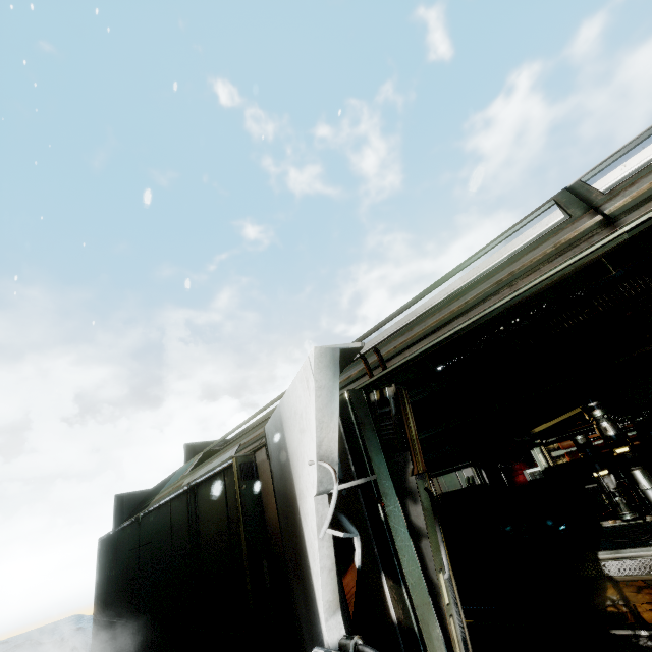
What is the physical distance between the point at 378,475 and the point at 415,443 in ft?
1.16

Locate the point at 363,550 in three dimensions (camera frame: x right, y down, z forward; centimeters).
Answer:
(25, 153, 222)

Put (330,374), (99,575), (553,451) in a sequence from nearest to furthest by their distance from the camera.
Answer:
(330,374) → (99,575) → (553,451)

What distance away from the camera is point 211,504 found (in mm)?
3699

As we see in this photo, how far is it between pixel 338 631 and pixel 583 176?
3.38 metres

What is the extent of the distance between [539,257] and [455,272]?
1088 millimetres

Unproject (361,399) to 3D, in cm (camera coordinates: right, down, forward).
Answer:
(27, 57, 252)

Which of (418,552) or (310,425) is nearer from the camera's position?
(310,425)

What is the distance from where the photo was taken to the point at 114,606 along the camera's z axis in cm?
599

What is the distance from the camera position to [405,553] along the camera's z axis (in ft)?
6.66

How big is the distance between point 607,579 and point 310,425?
24.4 feet

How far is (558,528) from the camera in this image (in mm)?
8359

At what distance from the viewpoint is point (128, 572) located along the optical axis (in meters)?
5.64

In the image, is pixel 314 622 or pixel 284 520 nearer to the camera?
pixel 314 622

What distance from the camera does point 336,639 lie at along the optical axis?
5.62 feet

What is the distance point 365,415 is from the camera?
2457mm

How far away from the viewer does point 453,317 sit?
7.56 feet

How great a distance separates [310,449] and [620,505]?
7.59 meters

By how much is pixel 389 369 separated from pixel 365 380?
0.39 meters

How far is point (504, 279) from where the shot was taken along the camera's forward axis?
2.14 metres

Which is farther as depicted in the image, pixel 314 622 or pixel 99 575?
pixel 99 575

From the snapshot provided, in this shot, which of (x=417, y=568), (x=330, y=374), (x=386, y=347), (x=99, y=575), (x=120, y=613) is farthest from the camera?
(x=99, y=575)

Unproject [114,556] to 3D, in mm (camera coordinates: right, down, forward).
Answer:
(-4190, 4573, 6461)
